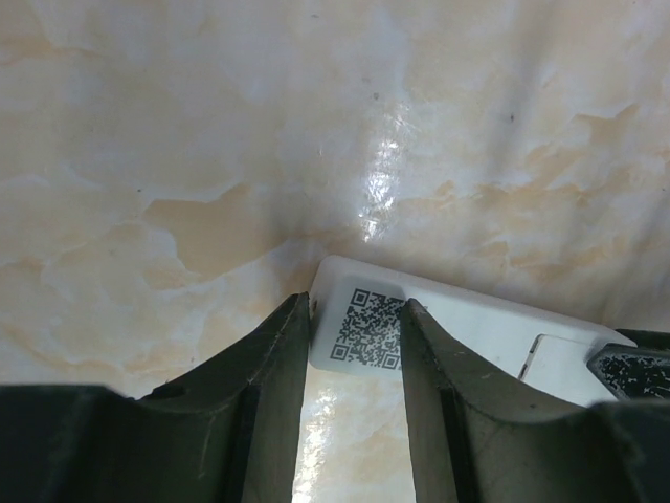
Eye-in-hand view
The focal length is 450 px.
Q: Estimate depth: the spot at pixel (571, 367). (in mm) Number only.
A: 183
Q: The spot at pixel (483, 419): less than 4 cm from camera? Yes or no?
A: no
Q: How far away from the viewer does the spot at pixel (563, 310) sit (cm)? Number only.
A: 20.0
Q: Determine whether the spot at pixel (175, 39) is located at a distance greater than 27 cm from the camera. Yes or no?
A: no
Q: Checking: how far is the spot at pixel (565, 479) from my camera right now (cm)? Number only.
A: 3.8
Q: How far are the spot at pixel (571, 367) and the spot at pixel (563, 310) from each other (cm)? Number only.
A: 2.8
